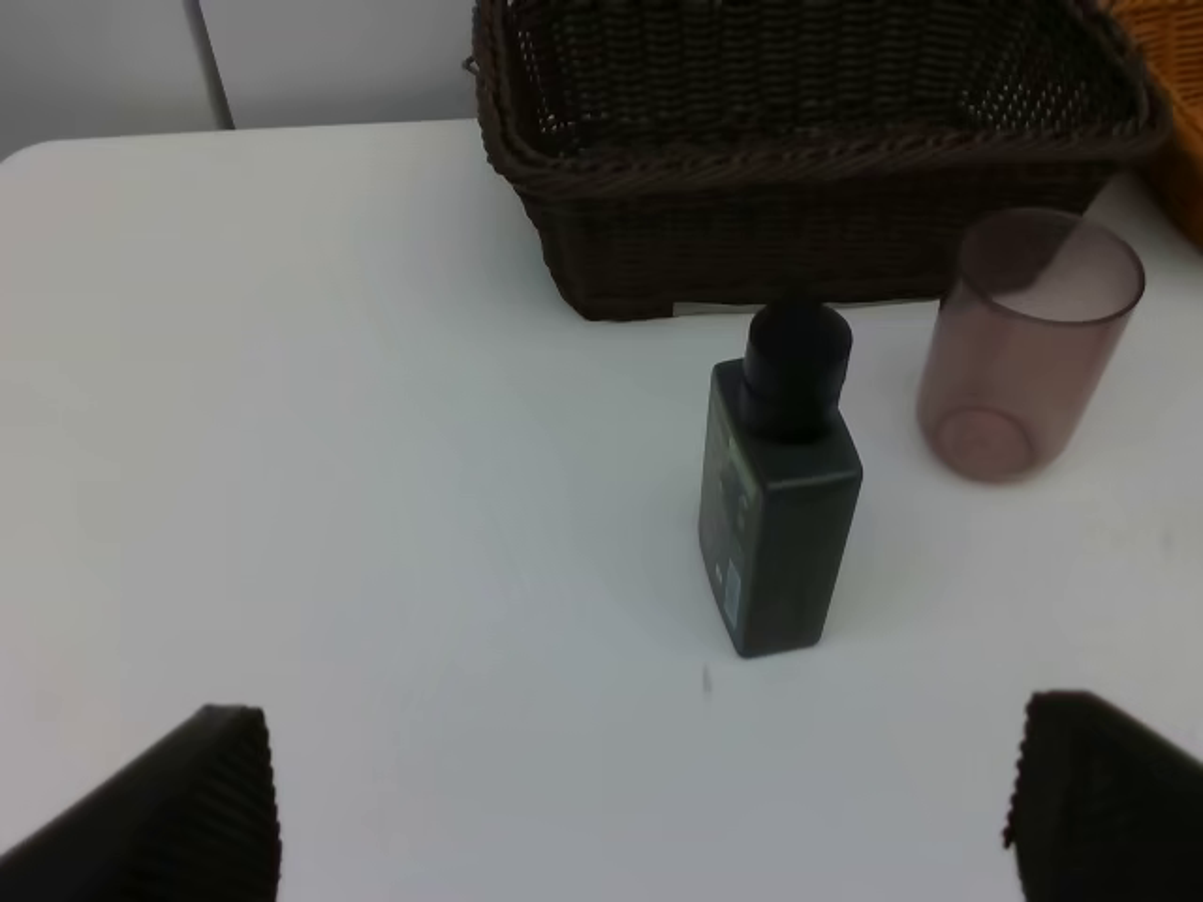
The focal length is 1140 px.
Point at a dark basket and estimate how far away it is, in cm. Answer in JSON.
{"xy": [608, 104], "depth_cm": 64.1}
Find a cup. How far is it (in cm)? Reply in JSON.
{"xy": [1046, 292], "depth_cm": 45.8}
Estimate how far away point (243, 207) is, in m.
0.62
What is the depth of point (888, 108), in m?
0.65
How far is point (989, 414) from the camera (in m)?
0.45
